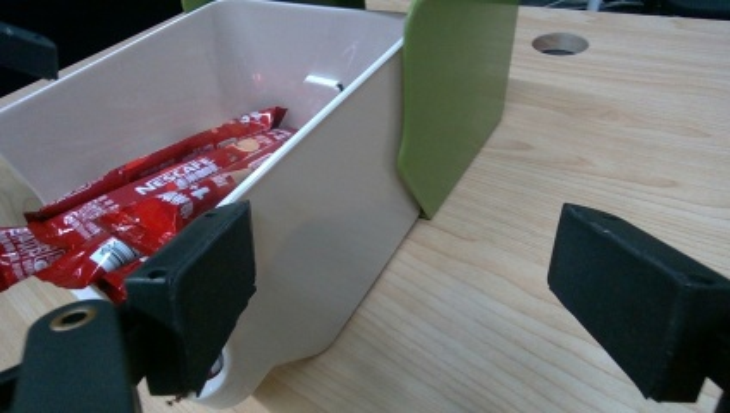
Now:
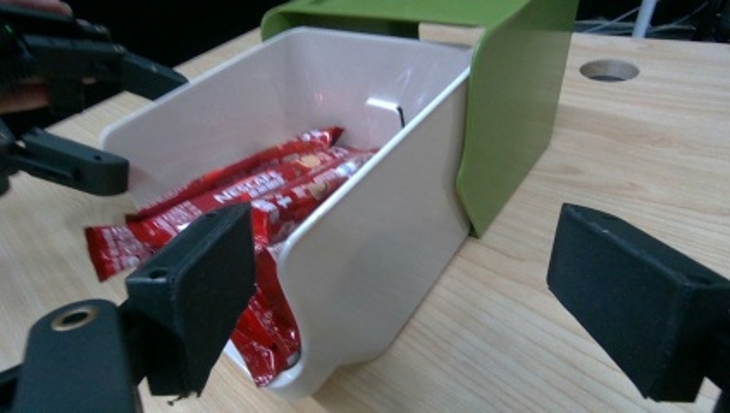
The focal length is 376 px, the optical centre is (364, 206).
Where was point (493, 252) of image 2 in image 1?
[443, 233]
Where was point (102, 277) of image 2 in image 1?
[3, 286]
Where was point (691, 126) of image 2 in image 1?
[636, 99]
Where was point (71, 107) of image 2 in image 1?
out of view
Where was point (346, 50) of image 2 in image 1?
[279, 22]
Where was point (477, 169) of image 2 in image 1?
[421, 148]
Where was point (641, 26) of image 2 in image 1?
[595, 2]
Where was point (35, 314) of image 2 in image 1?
out of view
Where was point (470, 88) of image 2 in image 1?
[405, 58]
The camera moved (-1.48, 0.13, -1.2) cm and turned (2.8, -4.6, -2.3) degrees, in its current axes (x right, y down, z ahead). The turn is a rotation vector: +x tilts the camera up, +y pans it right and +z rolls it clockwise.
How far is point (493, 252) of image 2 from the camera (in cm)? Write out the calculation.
Match in image 1: (443, 233)
Lens distortion: small
Corrected for the turn = (443, 233) rotated by (-2.8, 4.6, 2.3) degrees = (474, 256)
Shift in x = 474 - 493 = -19 px
Pixels from centre = 474 - 364 = 110 px
Depth = (focal length * move right - pixels from centre * move ahead) / shift = (376 * (-1.48) - 110 * (-1.2)) / (-19) = (-556.48 - (-132)) / (-19) = -424.48 / (-19) = 22.3 cm
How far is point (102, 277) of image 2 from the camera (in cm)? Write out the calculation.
Match in image 1: (3, 286)
Lens distortion: small
Corrected for the turn = (3, 286) rotated by (-2.8, 4.6, 2.3) degrees = (51, 286)
Shift in x = 51 - 102 = -51 px
Pixels from centre = 51 - 364 = -313 px
Depth = (focal length * move right - pixels from centre * move ahead) / shift = (376 * (-1.48) - (-313) * (-1.2)) / (-51) = (-556.48 - 375.6) / (-51) = -932.08 / (-51) = 18.3 cm
